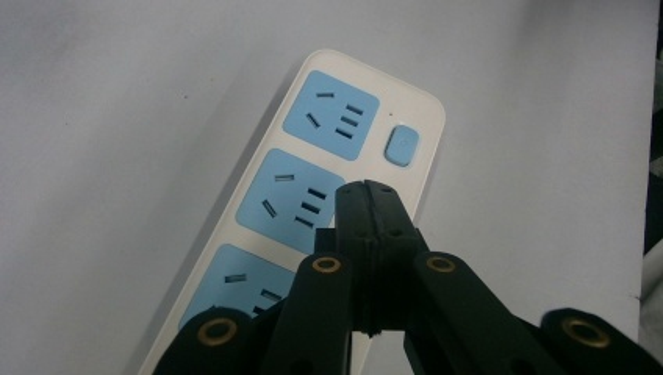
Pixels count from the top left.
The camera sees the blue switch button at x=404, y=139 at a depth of 0.148 meters.
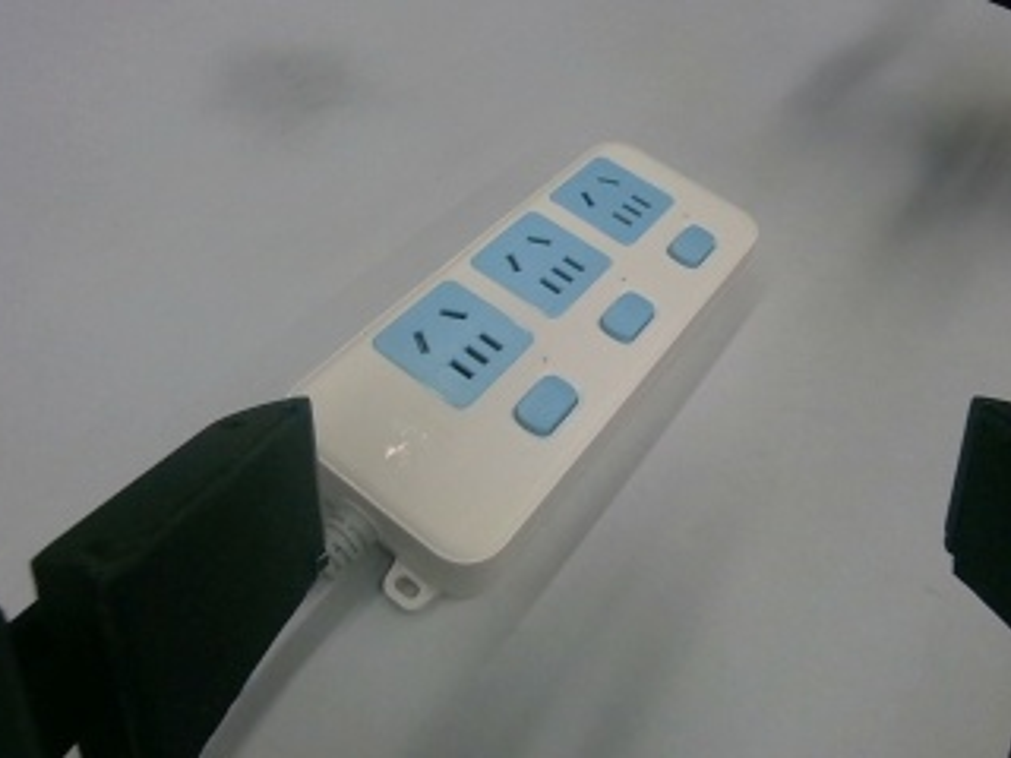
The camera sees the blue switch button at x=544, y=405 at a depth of 0.188 meters.
